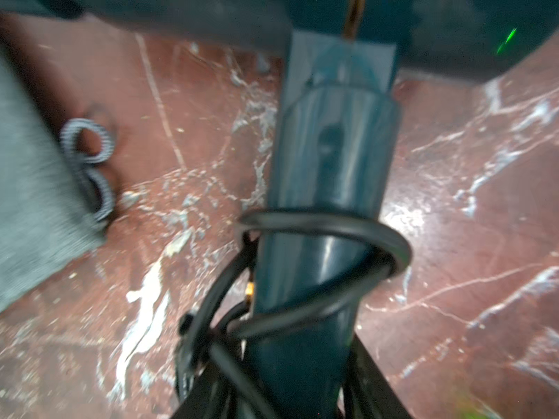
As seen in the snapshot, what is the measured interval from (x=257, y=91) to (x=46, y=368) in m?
0.22

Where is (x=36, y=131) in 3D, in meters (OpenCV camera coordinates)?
(-0.109, -0.033, 0.110)

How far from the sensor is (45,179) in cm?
11.0

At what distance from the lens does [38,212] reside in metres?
0.11

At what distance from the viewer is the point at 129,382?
6.24 inches

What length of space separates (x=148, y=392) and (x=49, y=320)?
7.6 cm

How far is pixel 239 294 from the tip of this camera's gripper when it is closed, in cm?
4.2

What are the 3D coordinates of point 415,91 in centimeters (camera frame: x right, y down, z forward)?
(5.5, -4.4, 9.2)

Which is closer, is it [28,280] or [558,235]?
[558,235]

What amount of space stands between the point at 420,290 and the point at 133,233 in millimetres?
150

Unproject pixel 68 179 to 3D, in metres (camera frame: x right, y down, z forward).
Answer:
(-0.097, -0.013, 0.113)

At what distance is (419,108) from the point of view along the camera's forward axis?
0.09 m

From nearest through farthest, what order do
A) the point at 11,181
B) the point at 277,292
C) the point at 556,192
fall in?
the point at 277,292
the point at 556,192
the point at 11,181

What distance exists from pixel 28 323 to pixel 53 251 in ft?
0.29

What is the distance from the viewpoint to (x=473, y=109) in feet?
0.29

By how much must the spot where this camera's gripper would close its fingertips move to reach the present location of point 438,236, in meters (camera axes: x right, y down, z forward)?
(0.067, -0.038, 0.007)

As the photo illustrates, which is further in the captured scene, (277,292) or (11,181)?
(11,181)

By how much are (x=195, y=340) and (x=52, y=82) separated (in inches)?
5.28

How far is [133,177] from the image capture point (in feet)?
0.40

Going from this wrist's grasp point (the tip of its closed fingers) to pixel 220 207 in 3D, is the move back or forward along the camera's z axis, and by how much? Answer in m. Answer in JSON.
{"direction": "forward", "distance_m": 0.023}

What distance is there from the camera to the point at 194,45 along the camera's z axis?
0.10 m

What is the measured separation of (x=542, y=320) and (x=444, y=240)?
5.8 cm

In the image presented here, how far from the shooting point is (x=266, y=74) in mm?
100

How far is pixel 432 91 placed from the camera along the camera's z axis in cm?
9.0

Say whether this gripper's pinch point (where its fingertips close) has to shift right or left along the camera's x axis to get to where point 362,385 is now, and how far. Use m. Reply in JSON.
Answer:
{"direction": "right", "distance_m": 0.019}

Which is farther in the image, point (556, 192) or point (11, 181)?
point (11, 181)

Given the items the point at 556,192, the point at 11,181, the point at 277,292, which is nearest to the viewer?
the point at 277,292
